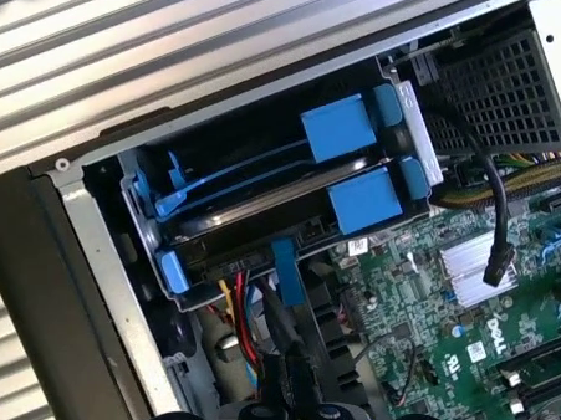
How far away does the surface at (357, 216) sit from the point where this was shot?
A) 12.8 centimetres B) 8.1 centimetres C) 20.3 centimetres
C
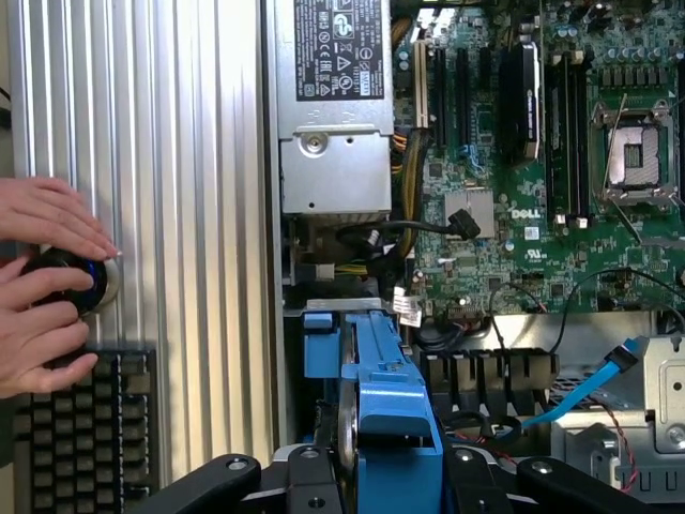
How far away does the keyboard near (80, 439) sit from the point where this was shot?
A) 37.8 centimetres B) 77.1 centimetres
A
